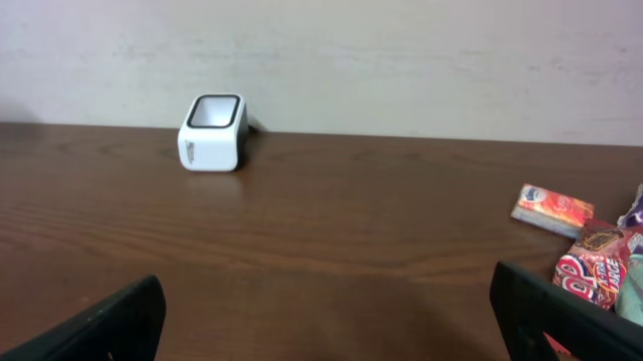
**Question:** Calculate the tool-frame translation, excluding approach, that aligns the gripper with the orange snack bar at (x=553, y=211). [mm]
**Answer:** Right 262 mm, down 113 mm.

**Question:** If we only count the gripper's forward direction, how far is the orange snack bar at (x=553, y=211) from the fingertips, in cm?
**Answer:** Roughly 24.6 cm.

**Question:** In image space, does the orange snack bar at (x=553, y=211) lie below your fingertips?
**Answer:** No.

